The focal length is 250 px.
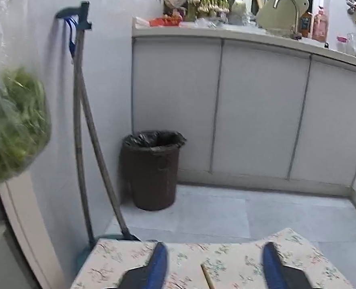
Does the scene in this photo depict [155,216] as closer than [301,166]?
Yes

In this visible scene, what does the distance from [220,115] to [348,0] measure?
1298mm

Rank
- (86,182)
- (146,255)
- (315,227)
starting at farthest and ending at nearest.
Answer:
(315,227) > (86,182) > (146,255)

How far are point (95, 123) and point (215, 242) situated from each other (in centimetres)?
62.2

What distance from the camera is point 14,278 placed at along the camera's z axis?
29.5 centimetres

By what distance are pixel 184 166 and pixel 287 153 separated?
1.698 feet

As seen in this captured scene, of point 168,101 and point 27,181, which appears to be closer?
point 27,181

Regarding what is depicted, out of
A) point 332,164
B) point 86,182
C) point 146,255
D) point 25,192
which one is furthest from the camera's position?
point 332,164

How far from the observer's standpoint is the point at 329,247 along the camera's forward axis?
2.648ft

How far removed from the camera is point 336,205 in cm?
109.0

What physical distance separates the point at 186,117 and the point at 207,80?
0.197 m

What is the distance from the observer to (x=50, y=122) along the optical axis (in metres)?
0.217

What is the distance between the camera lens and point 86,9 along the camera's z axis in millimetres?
459

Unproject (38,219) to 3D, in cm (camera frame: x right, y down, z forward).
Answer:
(-24.5, 11.5, 36.4)

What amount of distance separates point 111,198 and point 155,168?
1.177ft

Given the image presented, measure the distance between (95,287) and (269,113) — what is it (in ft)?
3.252

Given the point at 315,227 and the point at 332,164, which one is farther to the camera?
the point at 332,164

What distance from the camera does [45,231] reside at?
0.380 metres

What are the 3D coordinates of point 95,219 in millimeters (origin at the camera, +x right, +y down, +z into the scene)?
(-312, 264, 847)

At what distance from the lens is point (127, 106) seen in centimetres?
112.9

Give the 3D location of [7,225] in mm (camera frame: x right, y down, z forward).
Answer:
(-260, 103, 290)

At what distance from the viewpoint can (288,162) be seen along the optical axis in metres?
1.147

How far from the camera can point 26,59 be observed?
1.450ft
